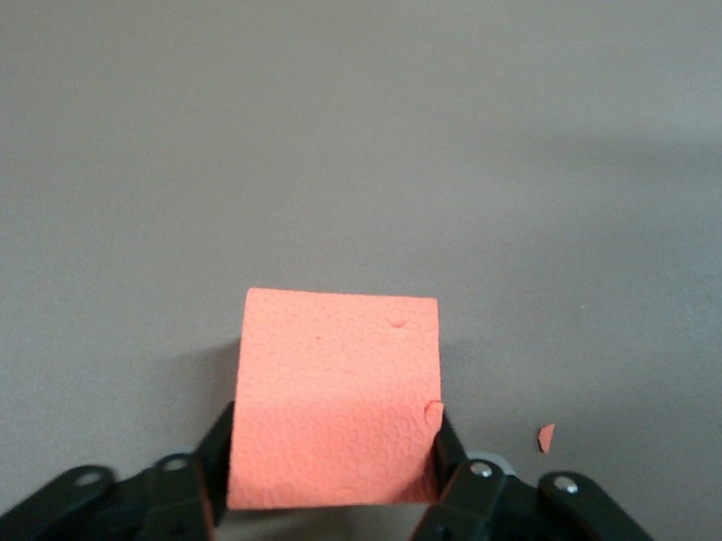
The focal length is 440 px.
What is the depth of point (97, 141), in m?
0.191
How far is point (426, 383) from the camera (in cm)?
13.0
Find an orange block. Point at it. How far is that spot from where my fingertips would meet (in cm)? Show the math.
Where the fingertips would meet: at (337, 440), depth ~ 16.4 cm
Orange block: at (336, 417), depth ~ 12.1 cm
Forward = object depth - fingertip depth = 12.1 - 16.4 = -4.3 cm
Right of the fingertips ~ 0.3 cm
Down from the fingertips ~ -2.3 cm
Distance = sqrt(forward**2 + right**2 + down**2) = sqrt((-4.3)**2 + 0.3**2 + (-2.3)**2) = 4.9 cm
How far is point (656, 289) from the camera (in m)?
0.242
